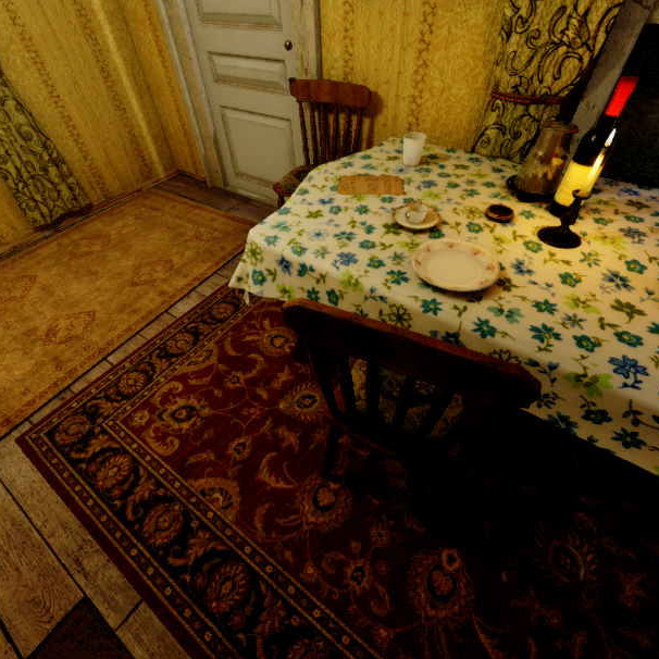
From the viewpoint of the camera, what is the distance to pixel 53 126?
2881mm

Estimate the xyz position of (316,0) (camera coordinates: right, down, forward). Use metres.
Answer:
(-0.08, -1.92, 2.03)

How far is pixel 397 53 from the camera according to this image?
1984mm

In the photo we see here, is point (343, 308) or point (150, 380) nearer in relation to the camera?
point (343, 308)

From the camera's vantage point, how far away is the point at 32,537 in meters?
1.48

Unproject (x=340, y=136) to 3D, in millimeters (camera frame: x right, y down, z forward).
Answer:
(79, -1387, 2503)

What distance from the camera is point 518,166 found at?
180 cm

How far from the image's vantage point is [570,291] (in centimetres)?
115

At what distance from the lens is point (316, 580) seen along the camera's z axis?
1.35 meters

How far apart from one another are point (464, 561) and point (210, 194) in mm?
3668

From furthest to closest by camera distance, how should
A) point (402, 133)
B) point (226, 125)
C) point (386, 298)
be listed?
point (226, 125)
point (402, 133)
point (386, 298)

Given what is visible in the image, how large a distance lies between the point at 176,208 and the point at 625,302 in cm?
351

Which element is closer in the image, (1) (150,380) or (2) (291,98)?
(1) (150,380)

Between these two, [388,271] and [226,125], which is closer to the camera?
[388,271]

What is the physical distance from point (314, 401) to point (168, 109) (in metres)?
3.31

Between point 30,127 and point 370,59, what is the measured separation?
8.62 feet

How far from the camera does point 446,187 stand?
65.7 inches

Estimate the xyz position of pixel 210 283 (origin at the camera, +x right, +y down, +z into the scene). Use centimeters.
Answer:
(-90, -35, 261)

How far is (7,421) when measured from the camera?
6.06ft

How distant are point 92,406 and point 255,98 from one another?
254cm

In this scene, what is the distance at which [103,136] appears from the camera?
3205 mm

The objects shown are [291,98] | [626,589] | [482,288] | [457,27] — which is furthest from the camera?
[291,98]

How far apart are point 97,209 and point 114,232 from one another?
0.55m
